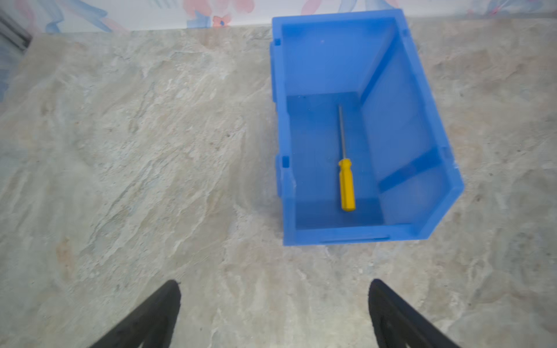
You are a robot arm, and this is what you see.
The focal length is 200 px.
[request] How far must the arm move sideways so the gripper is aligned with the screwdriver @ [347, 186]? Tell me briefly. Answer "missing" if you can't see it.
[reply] 10.1 cm right, roughly.
